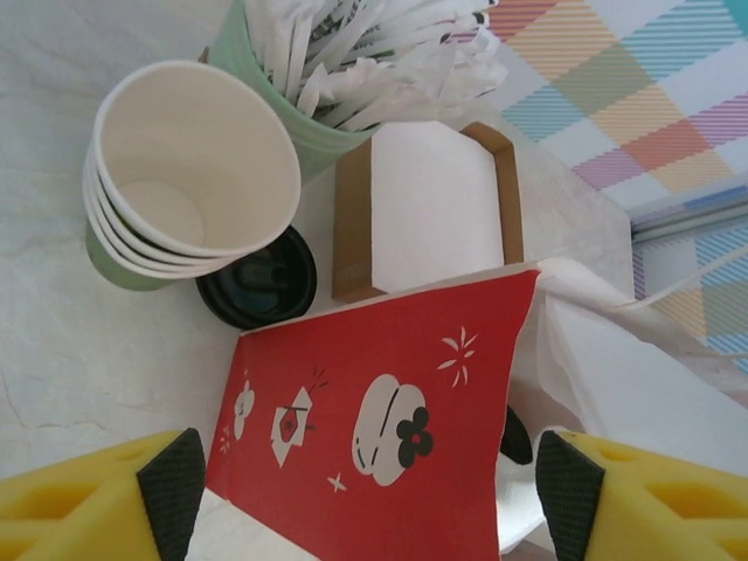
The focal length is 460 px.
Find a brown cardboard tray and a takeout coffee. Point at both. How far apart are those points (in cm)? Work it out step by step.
Brown cardboard tray: at (426, 203), depth: about 44.7 cm
Takeout coffee: at (258, 278), depth: about 34.6 cm
Offset across the image: about 15.7 cm
Depth offset = 44.7 - 34.6 = 10.1 cm
Total distance = sqrt(offset across the image^2 + depth offset^2) = sqrt(15.7^2 + 10.1^2) = 18.7 cm
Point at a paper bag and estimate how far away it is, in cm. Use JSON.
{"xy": [374, 396], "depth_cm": 18.7}
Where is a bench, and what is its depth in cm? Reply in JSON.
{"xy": [59, 352], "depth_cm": 28.0}
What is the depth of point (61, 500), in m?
0.072
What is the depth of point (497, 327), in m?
0.148
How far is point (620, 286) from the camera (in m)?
0.752
